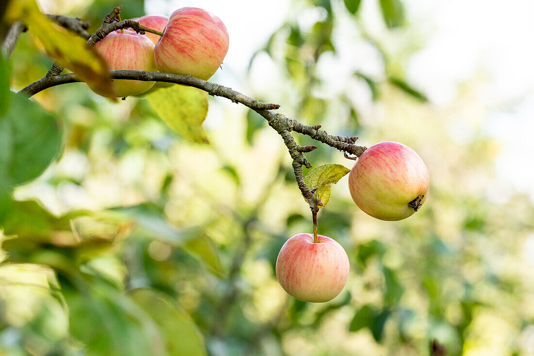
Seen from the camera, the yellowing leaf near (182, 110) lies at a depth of 52.6 centimeters.
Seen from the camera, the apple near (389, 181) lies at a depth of 43.0 centimeters.
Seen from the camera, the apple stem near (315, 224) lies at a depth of 46.1 centimeters.
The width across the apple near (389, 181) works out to 6.0 centimeters.
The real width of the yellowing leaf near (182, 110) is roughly 4.3 centimeters.
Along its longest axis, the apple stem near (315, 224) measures 2.6 centimeters.
